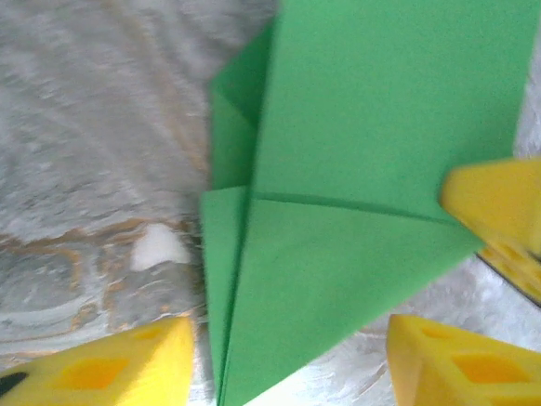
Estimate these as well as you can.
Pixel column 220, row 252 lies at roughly 14 cm from the camera.
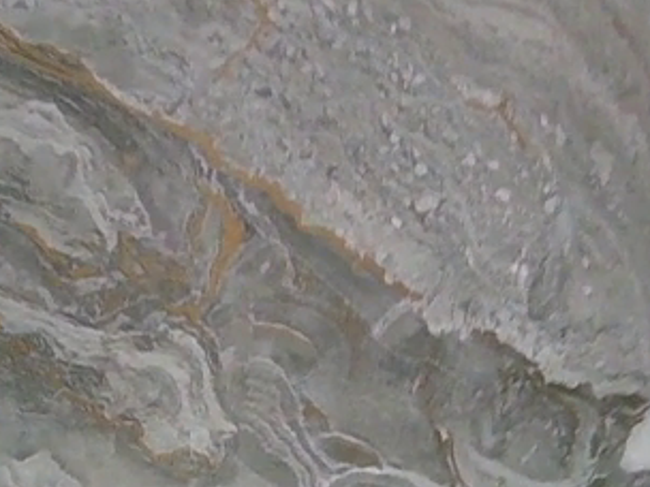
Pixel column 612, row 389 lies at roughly 22 cm from the camera.
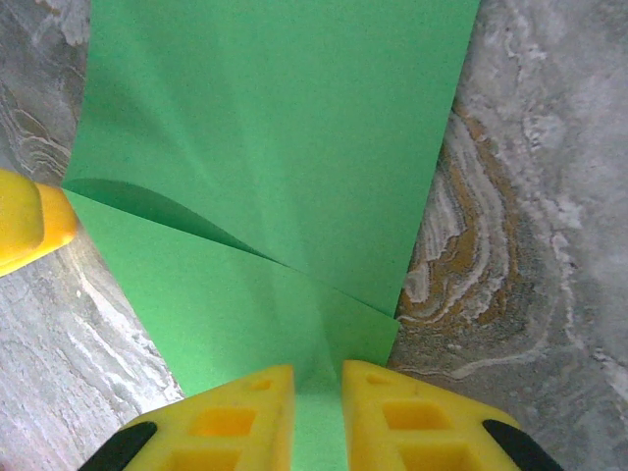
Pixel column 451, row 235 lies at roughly 8 cm from the camera.
